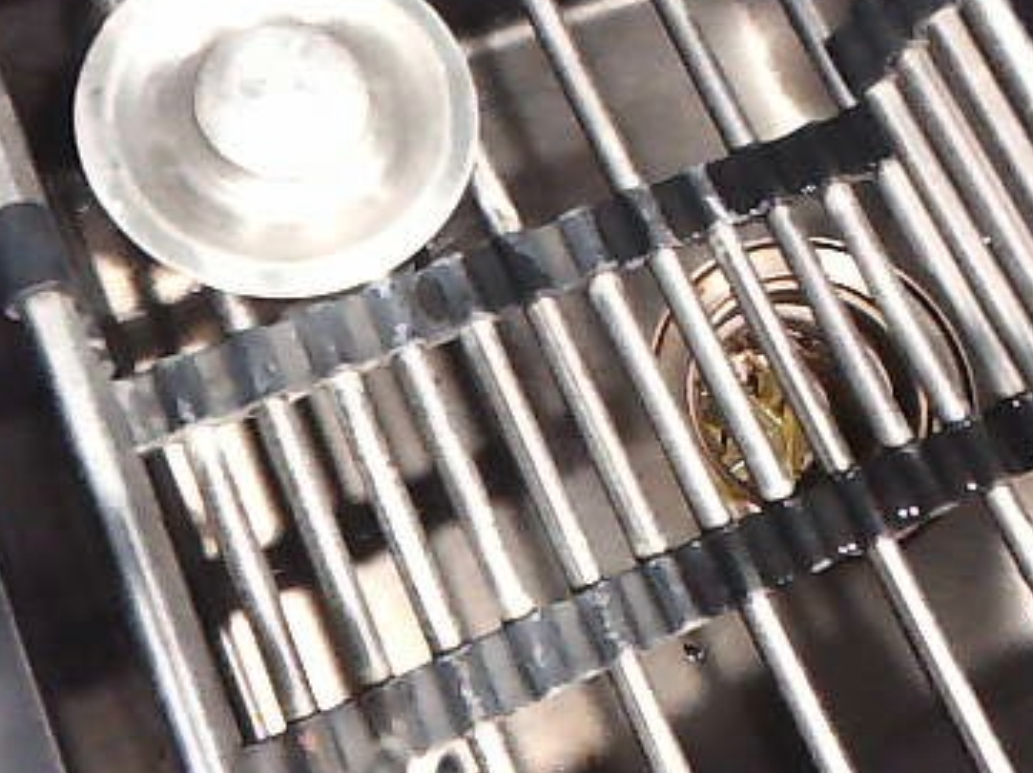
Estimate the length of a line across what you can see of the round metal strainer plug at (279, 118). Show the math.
True size ≈ 8.6 cm
Endpoints: (75, 118), (476, 118)
Apparent size = 476 - 75 = 401 px
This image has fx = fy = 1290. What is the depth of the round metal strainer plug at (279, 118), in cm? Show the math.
Distance = focal length * true size / apparent size = 1290 * 8.6 / 401 = 27.7 cm
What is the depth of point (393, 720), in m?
0.259
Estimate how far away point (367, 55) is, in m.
0.294
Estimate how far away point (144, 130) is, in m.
0.280
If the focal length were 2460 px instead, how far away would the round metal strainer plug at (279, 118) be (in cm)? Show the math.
Distance = focal length * true size / apparent size = 2460 * 8.6 / 401 = 52.8 cm
